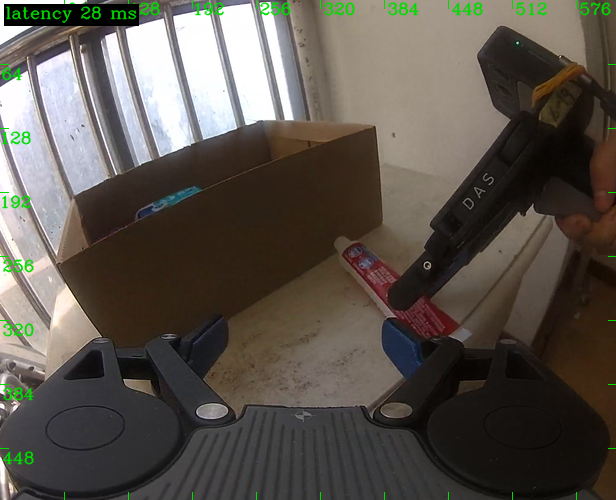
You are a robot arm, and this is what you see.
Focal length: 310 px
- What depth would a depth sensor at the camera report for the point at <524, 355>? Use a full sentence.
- The picture puts the point at <524, 355> at a depth of 7.5 centimetres.
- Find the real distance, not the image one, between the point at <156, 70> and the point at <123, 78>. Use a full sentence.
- As the crow flies, the point at <156, 70> to the point at <123, 78> is 8.7 centimetres.
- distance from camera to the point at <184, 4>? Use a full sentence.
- Looking through the camera, the point at <184, 4> is about 56.6 centimetres away.
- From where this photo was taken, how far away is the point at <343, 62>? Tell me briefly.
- The depth of the point at <343, 62> is 80.8 centimetres.
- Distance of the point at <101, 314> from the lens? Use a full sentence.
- By my estimate, the point at <101, 314> is 20.4 centimetres from the camera.
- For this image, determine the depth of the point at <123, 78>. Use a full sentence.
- The point at <123, 78> has a depth from the camera of 59.1 centimetres.
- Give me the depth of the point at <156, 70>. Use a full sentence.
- The distance between the lens and the point at <156, 70> is 62.5 centimetres.
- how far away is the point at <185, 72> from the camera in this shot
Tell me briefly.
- The point at <185, 72> is at a depth of 63.6 centimetres.
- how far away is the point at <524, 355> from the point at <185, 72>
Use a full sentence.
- Between the point at <185, 72> and the point at <524, 355>, the distance is 81.4 centimetres.
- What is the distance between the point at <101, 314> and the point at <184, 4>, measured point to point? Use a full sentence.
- The distance from the point at <101, 314> to the point at <184, 4> is 78.1 centimetres.
